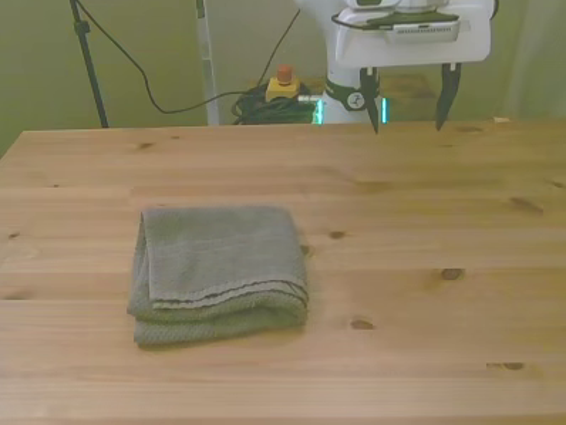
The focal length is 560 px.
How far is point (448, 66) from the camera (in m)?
0.726
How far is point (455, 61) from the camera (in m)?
0.724
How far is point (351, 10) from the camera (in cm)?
67.8
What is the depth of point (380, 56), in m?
0.715
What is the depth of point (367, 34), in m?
0.706
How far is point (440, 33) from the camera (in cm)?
70.1
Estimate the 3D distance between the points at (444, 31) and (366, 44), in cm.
9.9
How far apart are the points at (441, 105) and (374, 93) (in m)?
0.093
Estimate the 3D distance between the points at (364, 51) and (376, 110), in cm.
8.5
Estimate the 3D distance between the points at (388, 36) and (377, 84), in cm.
6.6
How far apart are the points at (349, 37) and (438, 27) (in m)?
0.113
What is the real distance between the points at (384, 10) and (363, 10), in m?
0.028
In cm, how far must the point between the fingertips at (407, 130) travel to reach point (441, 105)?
5.7
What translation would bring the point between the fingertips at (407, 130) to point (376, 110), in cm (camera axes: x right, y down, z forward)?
-4.8, -2.6, -2.3
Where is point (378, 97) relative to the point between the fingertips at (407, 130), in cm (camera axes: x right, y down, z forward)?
-4.6, -4.2, -3.2
